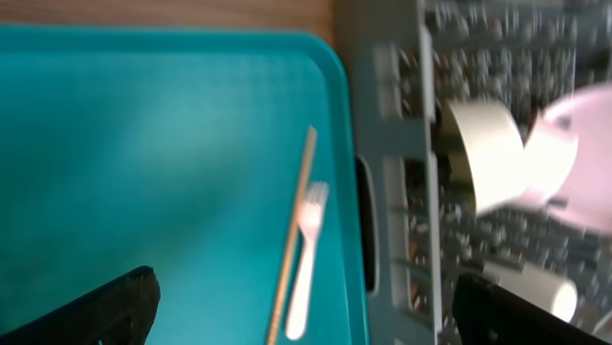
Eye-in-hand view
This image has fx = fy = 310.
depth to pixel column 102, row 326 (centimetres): 7.1
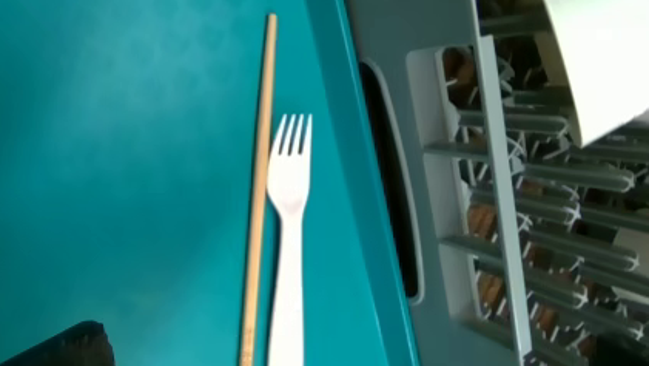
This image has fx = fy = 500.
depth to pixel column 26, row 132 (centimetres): 22.4
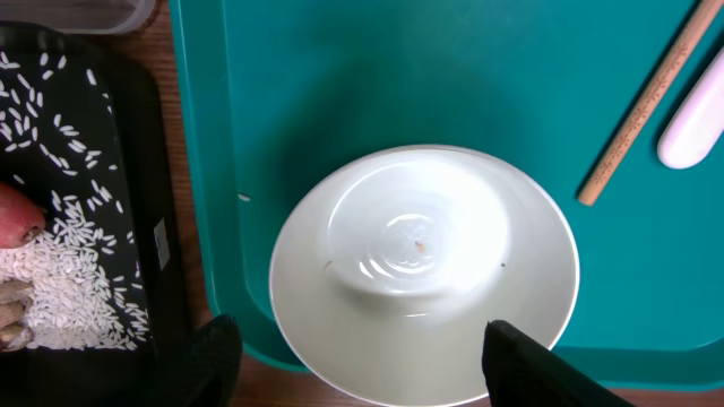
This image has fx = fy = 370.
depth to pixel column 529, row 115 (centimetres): 16.2
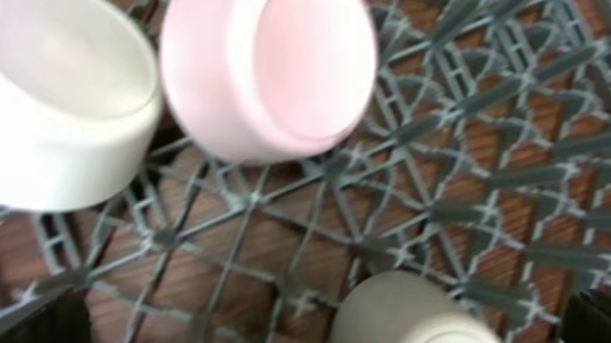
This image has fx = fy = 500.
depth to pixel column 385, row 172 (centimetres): 32.8
